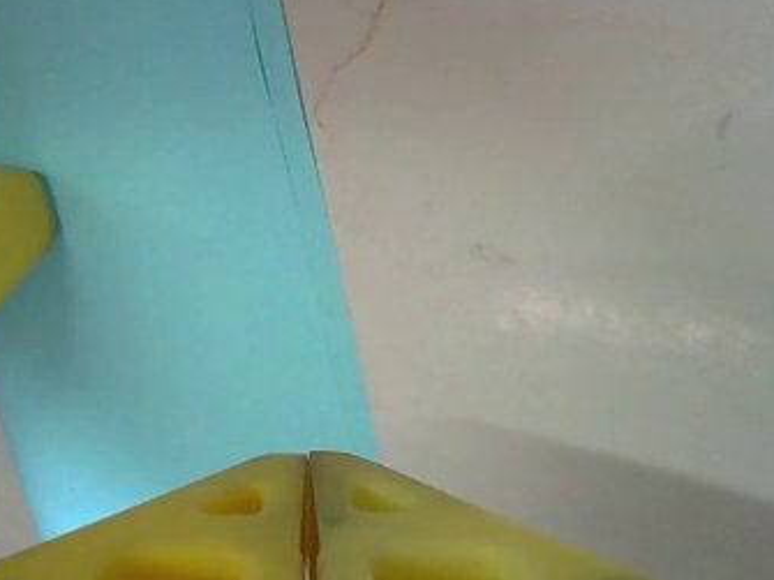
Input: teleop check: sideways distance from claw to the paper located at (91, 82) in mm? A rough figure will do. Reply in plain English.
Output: Laterally, the paper located at (91, 82) lies away from the gripper tips by 39 millimeters to the left.
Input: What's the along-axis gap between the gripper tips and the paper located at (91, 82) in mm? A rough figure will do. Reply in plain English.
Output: The fingertips would draw level with the paper located at (91, 82) after a forward move of 82 millimeters.
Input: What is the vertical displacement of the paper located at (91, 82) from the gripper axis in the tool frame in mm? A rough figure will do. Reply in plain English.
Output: The vertical component of the paper located at (91, 82)'s offset from the gripper axis, in the wrist image, is 14 millimeters up.
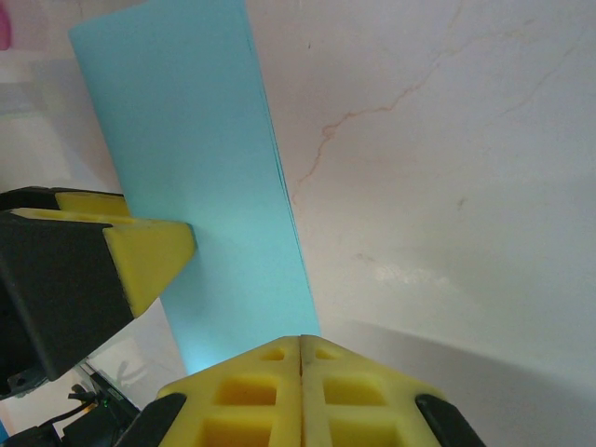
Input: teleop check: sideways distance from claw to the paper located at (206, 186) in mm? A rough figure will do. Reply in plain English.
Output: Laterally, the paper located at (206, 186) lies away from the gripper tips by 41 millimeters to the left.
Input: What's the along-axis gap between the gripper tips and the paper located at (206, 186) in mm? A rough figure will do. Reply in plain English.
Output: The fingertips would draw level with the paper located at (206, 186) after a forward move of 80 millimeters.
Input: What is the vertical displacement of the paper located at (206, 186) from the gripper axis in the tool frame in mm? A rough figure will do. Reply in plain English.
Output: The vertical component of the paper located at (206, 186)'s offset from the gripper axis, in the wrist image, is 15 millimeters up.
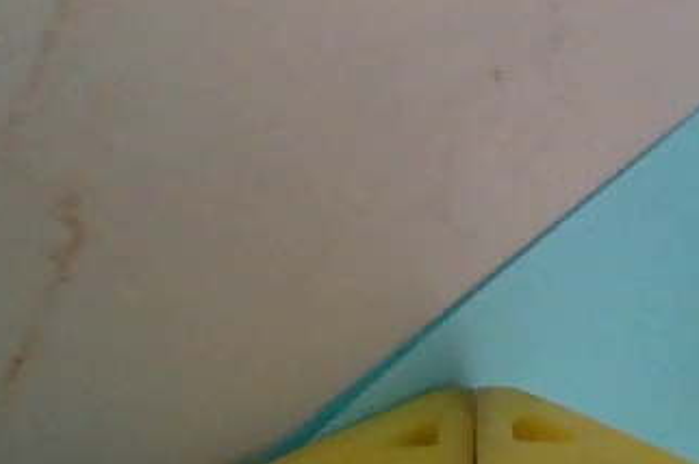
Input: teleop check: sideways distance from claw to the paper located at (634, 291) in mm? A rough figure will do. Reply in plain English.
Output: Laterally, the paper located at (634, 291) lies away from the gripper tips by 22 millimeters to the right.
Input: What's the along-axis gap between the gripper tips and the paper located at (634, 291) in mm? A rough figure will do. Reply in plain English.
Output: The fingertips would draw level with the paper located at (634, 291) after a forward move of 25 millimeters.
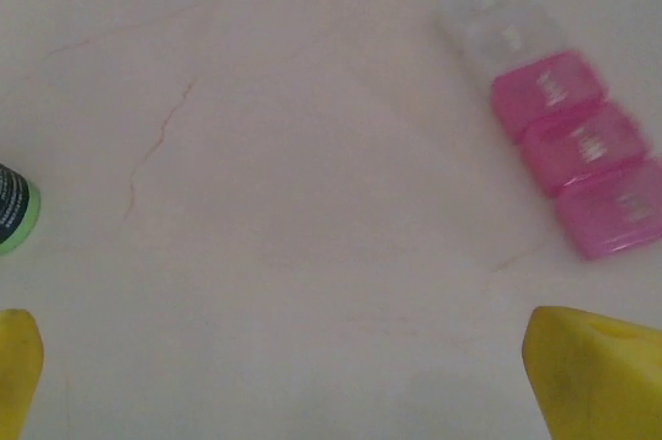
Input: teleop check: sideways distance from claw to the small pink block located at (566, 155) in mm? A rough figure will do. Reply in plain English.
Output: Laterally, the small pink block located at (566, 155) lies away from the gripper tips by 114 millimeters to the right.
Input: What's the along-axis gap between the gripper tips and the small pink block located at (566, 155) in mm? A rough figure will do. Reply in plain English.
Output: The fingertips would draw level with the small pink block located at (566, 155) after a forward move of 102 millimeters.
